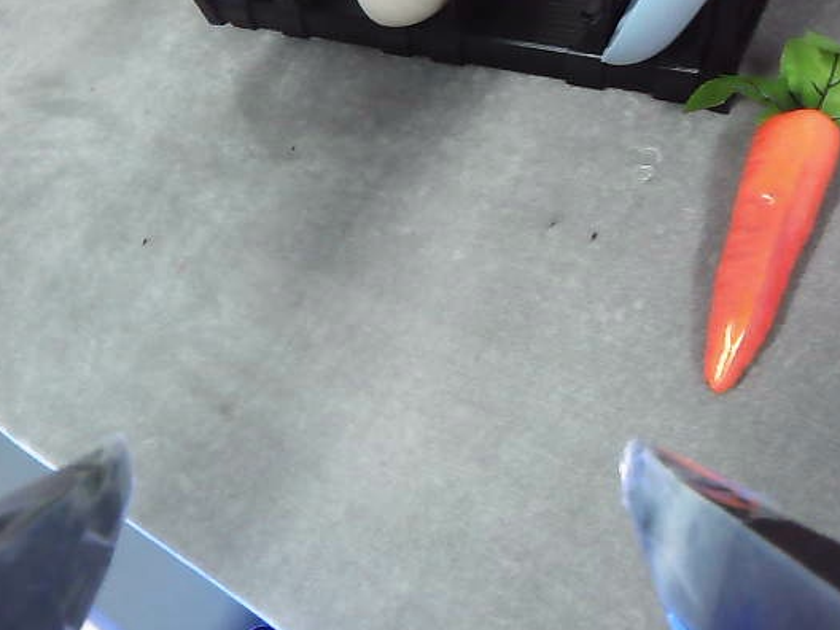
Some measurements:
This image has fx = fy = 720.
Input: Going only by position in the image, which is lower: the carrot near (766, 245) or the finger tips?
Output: In the image, the finger tips appear lower than the carrot near (766, 245).
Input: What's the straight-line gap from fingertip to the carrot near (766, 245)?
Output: The carrot near (766, 245) is 10.5 inches away.
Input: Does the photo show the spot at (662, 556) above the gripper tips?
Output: No.
